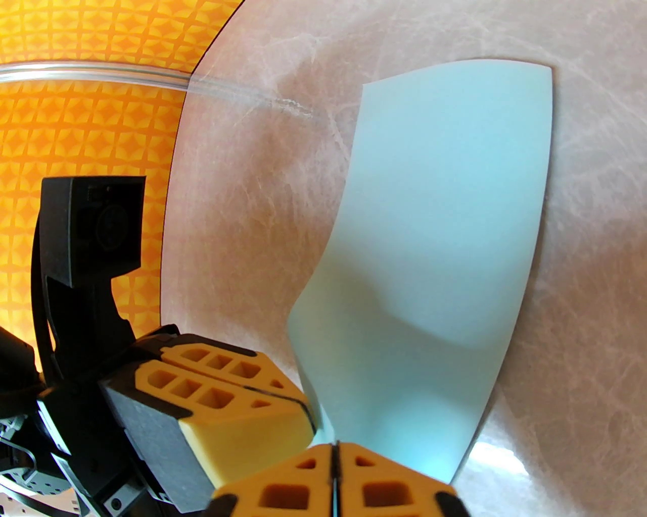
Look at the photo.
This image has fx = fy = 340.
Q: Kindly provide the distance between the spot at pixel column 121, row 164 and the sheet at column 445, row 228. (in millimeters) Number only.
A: 685
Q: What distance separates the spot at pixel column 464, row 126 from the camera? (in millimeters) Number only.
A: 106
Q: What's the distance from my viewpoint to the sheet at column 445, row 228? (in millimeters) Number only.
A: 115
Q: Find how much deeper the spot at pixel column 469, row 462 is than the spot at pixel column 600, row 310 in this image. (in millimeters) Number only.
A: 30
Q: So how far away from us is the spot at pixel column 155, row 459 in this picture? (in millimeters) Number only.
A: 92
